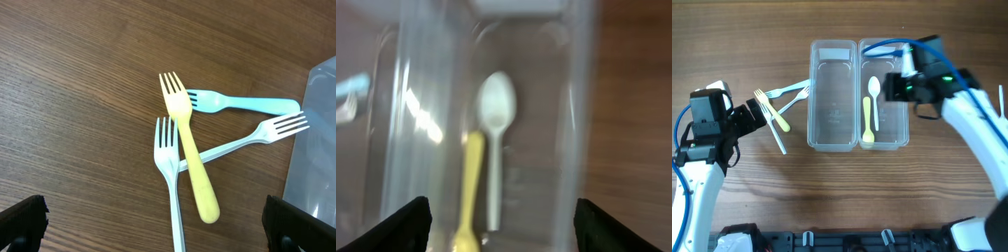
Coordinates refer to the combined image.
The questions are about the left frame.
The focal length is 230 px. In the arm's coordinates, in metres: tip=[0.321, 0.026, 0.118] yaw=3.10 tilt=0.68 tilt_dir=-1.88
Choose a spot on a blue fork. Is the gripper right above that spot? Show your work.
Blue fork: at (239, 103)
Where the gripper would land: (125, 186)
Gap right in the image ~ 0.126 m
Gap up in the image ~ 0.091 m
Image right, in the arm's axes = (cos(yaw), sin(yaw)) = (cos(3.10), sin(3.10)) = (-0.999, 0.042)
Image up, in the arm's axes = (-sin(yaw), cos(yaw)) = (-0.042, -0.999)
Move = gap right * image right + gap up * image up = 0.126 * (-0.999, 0.042) + 0.091 * (-0.042, -0.999) = (-0.130, -0.086) m
Goal = tip + move = (0.321, 0.026) + (-0.130, -0.086) = (0.191, -0.060) m
Distance to move = sqrt((-0.130)**2 + (-0.086)**2) = 0.156 m
Lined up (within 0.02 m)? 0.156 >= 0.02, so no
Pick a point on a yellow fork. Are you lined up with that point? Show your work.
Yellow fork: at (190, 158)
Where the gripper would land: (125, 186)
Gap right in the image ~ 0.065 m
Gap up in the image ~ 0.028 m
Image right, in the arm's axes = (cos(yaw), sin(yaw)) = (cos(3.10), sin(3.10)) = (-0.999, 0.042)
Image up, in the arm's axes = (-sin(yaw), cos(yaw)) = (-0.042, -0.999)
Move = gap right * image right + gap up * image up = 0.065 * (-0.999, 0.042) + 0.028 * (-0.042, -0.999) = (-0.066, -0.025) m
Goal = tip + move = (0.321, 0.026) + (-0.066, -0.025) = (0.255, 0.001) m
Distance to move = sqrt((-0.066)**2 + (-0.025)**2) = 0.071 m
Lined up (within 0.02 m)? 0.071 >= 0.02, so no
